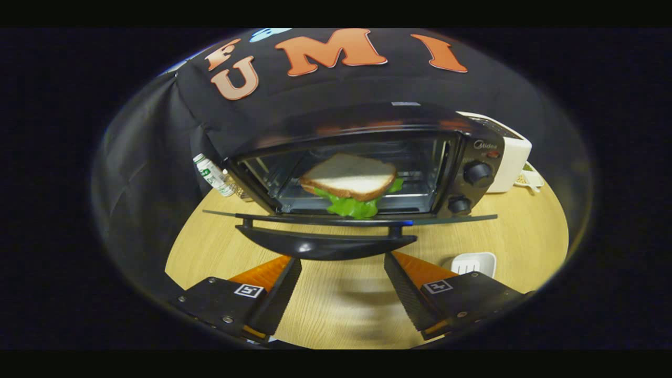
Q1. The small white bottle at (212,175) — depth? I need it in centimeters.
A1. 45.2 cm

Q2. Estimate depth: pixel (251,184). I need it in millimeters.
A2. 251 mm

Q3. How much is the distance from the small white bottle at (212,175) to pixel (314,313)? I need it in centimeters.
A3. 53.8 cm

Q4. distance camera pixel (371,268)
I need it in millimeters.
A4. 226 mm

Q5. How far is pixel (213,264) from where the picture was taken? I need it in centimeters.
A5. 29.9 cm

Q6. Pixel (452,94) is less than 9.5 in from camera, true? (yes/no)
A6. no

